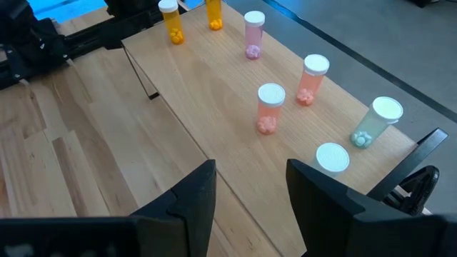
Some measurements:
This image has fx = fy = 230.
Q: Suppose the small bottle at (384, 113) and a cup placed at the exact middle of the image trade positions. Which way does the small bottle at (384, 113) travel, right or left?
A: left
Q: If this camera image were flipped horizontally twice, which side of the small bottle at (384, 113) would the orange white-capped bottle at (270, 93) be on: left or right?
A: left
Q: After turning the picture upside down, would the pink-purple bottle at (254, 17) end up nearer the top edge than the orange white-capped bottle at (270, 93)?
A: no
Q: If the robot must leave behind whichever item appears nearer the top of the photo, which of the orange white-capped bottle at (270, 93) or the pink-purple bottle at (254, 17) does it take?
A: the orange white-capped bottle
